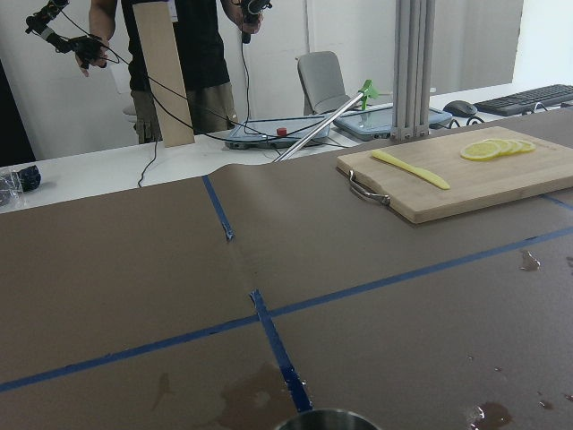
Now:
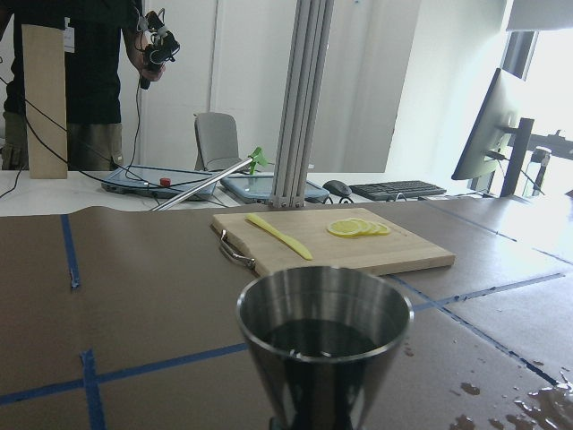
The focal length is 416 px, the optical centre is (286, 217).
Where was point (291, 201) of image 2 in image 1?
[415, 130]
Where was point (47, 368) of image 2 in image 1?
[227, 307]
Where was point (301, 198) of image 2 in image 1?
[425, 126]
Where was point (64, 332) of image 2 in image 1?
[232, 277]
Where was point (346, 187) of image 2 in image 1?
[471, 106]
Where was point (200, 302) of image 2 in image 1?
[343, 241]
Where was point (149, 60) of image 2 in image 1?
[247, 12]
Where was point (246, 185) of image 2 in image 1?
[360, 122]
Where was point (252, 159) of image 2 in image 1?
[363, 94]
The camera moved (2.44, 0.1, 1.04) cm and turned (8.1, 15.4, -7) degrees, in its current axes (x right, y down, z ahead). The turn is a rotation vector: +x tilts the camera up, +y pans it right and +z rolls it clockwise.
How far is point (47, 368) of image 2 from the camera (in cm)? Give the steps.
Same point in image 1: (227, 307)
Lens distortion: small
Corrected for the turn = (227, 307) rotated by (-8.1, -15.4, 7) degrees = (84, 365)
Parallax in x = 84 - 47 = 37 px
Pixels from centre = 84 - 286 = -202 px
Depth = (focal length × move right - pixels from centre × move ahead) / parallax = (416 × 2.44 - (-202) × 1.04) / 37 = (1015.04 - (-210.08)) / 37 = 1225.12 / 37 = 33.1 cm
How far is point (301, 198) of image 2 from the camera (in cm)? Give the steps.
Same point in image 1: (425, 126)
Lens distortion: small
Corrected for the turn = (425, 126) rotated by (-8.1, -15.4, 7) degrees = (313, 199)
Parallax in x = 313 - 301 = 12 px
Pixels from centre = 313 - 286 = 27 px
Depth = (focal length × move right - pixels from centre × move ahead) / parallax = (416 × 2.44 - 27 × 1.04) / 12 = (1015.04 - 28.08) / 12 = 986.96 / 12 = 82.2 cm
